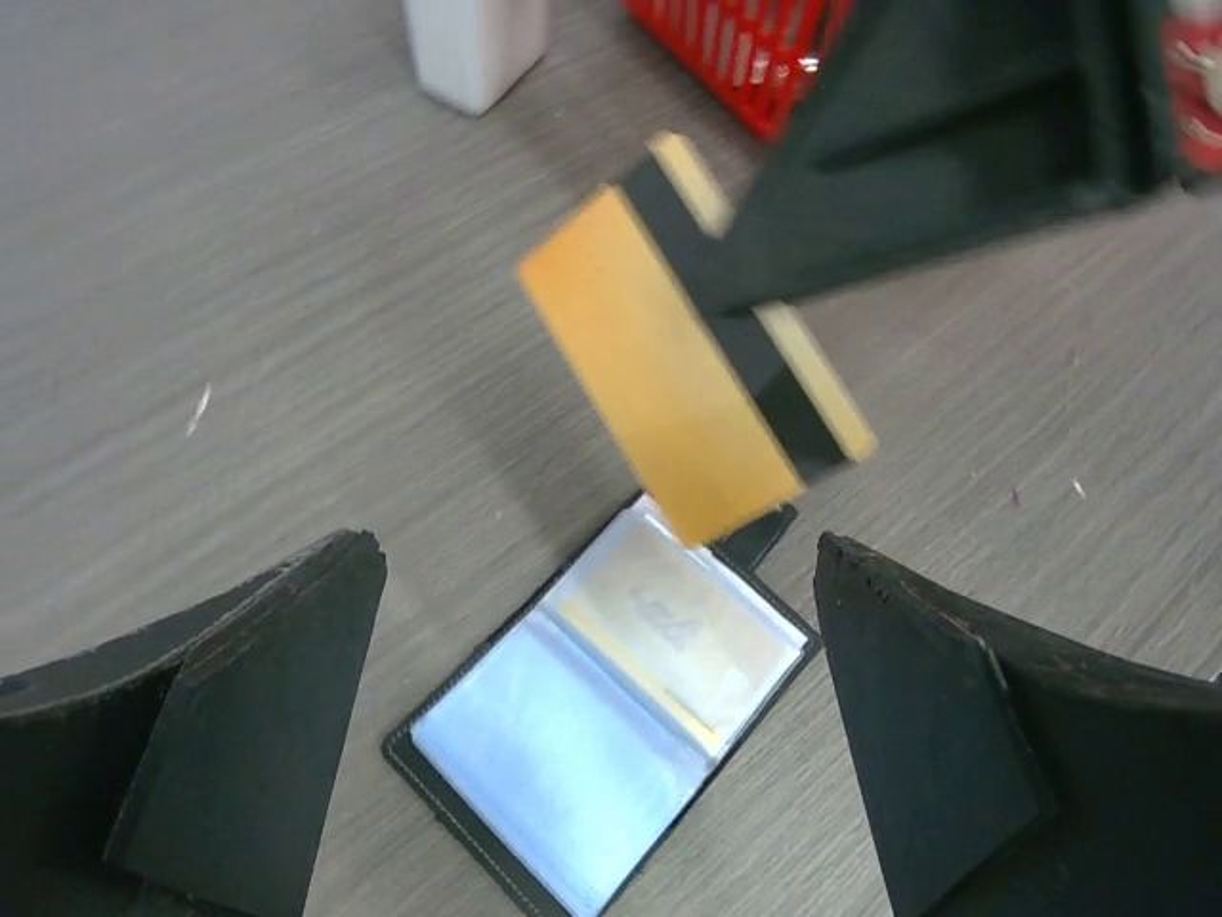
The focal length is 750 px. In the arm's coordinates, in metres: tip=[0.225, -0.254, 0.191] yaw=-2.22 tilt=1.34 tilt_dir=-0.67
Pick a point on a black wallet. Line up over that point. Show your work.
Black wallet: at (562, 753)
Spot straight below the gripper: (571, 695)
Gap right in the image: about -0.003 m
Gap up in the image: about -0.022 m
Image right, in the arm's axes = (cos(yaw), sin(yaw)) = (cos(-2.22), sin(-2.22)) = (-0.605, -0.797)
Image up, in the arm's axes = (-sin(yaw), cos(yaw)) = (0.797, -0.605)
Move = gap right * image right + gap up * image up = -0.003 * (-0.605, -0.797) + (-0.022) * (0.797, -0.605) = (-0.016, 0.016) m
Target = tip + move = (0.225, -0.254) + (-0.016, 0.016) = (0.209, -0.238) m
Distance to move = sqrt((-0.016)^2 + 0.016^2) = 0.023 m
Lined up before moving (within 0.02 m)? 0.023 >= 0.02, so no
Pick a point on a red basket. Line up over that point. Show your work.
Red basket: at (757, 52)
Spot straight below the gripper: (571, 695)
Gap right in the image: about 0.091 m
Gap up in the image: about 0.319 m
Image right, in the arm's axes = (cos(yaw), sin(yaw)) = (cos(-2.22), sin(-2.22)) = (-0.605, -0.797)
Image up, in the arm's axes = (-sin(yaw), cos(yaw)) = (0.797, -0.605)
Move = gap right * image right + gap up * image up = 0.091 * (-0.605, -0.797) + 0.319 * (0.797, -0.605) = (0.199, -0.266) m
Target = tip + move = (0.225, -0.254) + (0.199, -0.266) = (0.424, -0.520) m
Distance to move = sqrt(0.199^2 + (-0.266)^2) = 0.332 m
Lined up before moving (within 0.02 m)? 0.332 >= 0.02, so no
